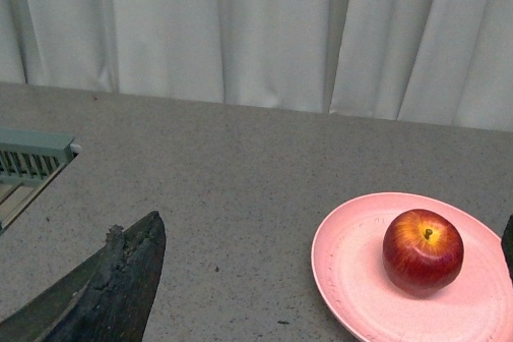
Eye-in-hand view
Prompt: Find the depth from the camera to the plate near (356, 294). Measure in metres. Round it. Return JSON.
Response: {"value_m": 0.41}

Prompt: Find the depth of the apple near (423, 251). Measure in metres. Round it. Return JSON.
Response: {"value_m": 0.38}

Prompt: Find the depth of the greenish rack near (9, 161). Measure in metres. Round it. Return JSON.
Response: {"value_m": 0.65}

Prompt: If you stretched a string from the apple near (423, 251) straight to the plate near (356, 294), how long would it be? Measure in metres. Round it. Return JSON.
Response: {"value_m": 0.08}

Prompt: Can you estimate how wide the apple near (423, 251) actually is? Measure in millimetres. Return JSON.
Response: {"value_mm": 78}

